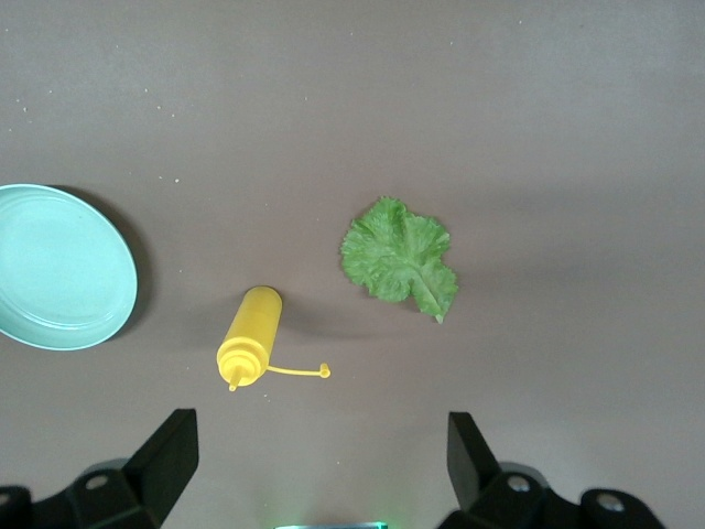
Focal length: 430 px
width of the leaf at (392, 248) in scene (m):
0.142
less depth (the mint-green plate at (67, 265) vs the yellow squeeze bottle at (246, 347)):
yellow squeeze bottle
range to the leaf at (392, 248) (m):
0.494
